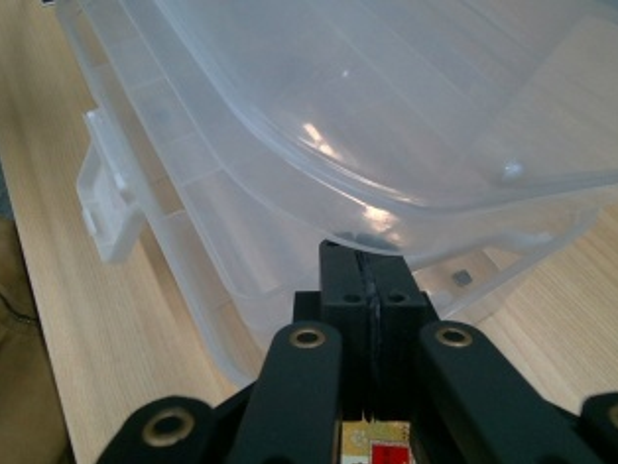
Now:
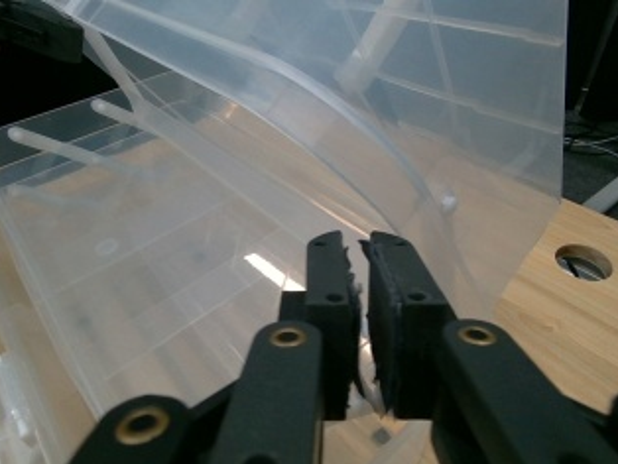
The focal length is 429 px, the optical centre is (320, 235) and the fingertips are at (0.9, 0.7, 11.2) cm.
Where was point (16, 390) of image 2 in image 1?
[112, 144]
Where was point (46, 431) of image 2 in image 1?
[142, 196]
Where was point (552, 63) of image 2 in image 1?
out of view
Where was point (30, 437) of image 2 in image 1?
[128, 193]
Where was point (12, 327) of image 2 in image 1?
[102, 89]
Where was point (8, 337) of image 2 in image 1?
[99, 95]
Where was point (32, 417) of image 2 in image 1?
[129, 174]
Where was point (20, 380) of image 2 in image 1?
[115, 138]
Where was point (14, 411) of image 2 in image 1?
[111, 163]
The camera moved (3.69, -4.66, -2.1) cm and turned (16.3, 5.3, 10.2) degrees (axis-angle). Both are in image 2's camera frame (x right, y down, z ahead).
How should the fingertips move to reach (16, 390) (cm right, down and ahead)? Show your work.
Same point in image 1: (112, 144)
Lens distortion: small
Without the rotation = (112, 144) rotated by (-16.3, -5.3, -10.2) degrees = (60, 309)
Parallax in y = 309 - 390 = -81 px
Pixels from centre = 309 - 235 = 74 px
Depth = (focal length * move down - pixels from centre * move ahead) / parallax = (429 * (-4.66) - 74 * (-2.1)) / (-81) = (-1999.14 - (-155.4)) / (-81) = -1843.74 / (-81) = 22.8 cm
Right of the camera ~ -16.3 cm
Down from the camera ~ 8.3 cm
From the fingertips = (right, down, depth) - fingertips = (-16.3, 8.3, 22.8) - (0.9, 0.7, 11.2) = (-17.2, 7.6, 11.6) cm
If I closed now, would that point be between the fingertips? no
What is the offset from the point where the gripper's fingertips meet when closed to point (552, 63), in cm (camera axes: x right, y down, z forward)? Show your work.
Same point in image 1: out of view, so can't triangulate
Depth by eye ~ 15.2 cm
Right of the camera = (x - centre x) * depth / focal length = (552 - 320) * 15.2 / 429 = 8.2 cm
Down from the camera = (y - centre y) * depth / focal length = (63 - 235) * 15.2 / 429 = -6.1 cm
From the fingertips = (right, down, depth) - fingertips = (8.2, -6.1, 15.2) - (0.9, 0.7, 11.2) = (7.3, -6.8, 4.0) cm
If I closed now, would that point be between the fingertips? no
